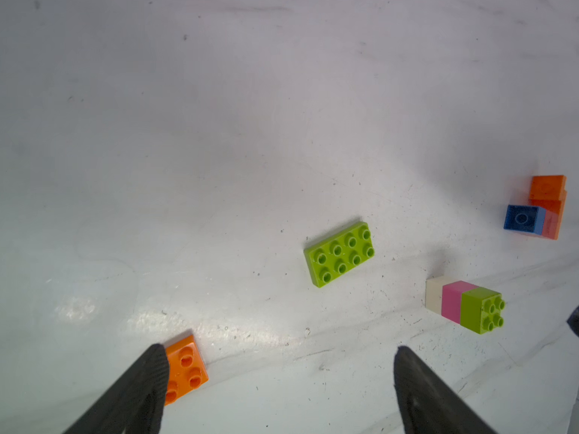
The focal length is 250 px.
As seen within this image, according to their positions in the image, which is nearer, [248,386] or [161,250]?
[161,250]

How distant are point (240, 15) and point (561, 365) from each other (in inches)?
28.76

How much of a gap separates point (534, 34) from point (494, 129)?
0.455 ft

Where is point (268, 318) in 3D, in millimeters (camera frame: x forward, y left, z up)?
(206, 17, -78)

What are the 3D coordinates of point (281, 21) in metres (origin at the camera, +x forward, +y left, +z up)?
(0.185, 0.006, 0.135)

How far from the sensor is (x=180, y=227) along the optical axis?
169 millimetres

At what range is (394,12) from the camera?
0.229 meters

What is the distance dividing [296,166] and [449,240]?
0.213 metres

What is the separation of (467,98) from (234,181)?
0.278m

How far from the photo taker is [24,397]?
14.1 centimetres

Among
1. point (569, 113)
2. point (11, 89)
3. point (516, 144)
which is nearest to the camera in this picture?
point (11, 89)

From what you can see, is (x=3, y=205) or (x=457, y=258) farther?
(x=457, y=258)

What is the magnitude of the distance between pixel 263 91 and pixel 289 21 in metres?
0.054

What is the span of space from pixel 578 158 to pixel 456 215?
0.316 m

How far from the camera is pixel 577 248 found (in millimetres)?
458

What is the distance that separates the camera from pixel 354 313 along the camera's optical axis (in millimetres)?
246

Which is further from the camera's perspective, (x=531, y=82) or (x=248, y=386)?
(x=531, y=82)

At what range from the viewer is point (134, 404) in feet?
0.243

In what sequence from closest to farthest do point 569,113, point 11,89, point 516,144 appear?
point 11,89 < point 516,144 < point 569,113

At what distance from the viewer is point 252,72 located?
0.180m

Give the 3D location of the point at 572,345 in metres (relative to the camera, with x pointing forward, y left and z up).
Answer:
(0.496, -0.539, -0.230)

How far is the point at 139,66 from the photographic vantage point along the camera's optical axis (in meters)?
0.149

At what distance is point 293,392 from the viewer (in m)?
0.224
